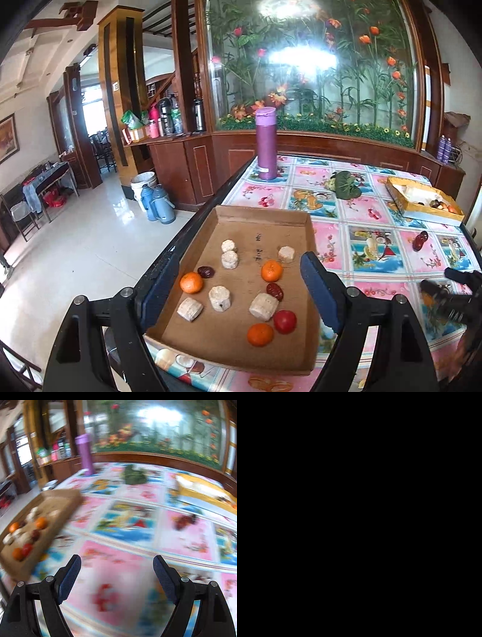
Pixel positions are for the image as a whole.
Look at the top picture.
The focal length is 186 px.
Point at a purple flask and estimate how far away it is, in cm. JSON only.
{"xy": [266, 143], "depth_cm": 53.0}
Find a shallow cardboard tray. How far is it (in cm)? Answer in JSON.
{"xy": [262, 217], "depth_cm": 39.7}
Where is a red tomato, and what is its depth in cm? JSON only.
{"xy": [284, 321], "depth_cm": 19.1}
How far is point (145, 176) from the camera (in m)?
1.833
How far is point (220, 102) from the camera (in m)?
1.399
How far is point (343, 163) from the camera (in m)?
0.623
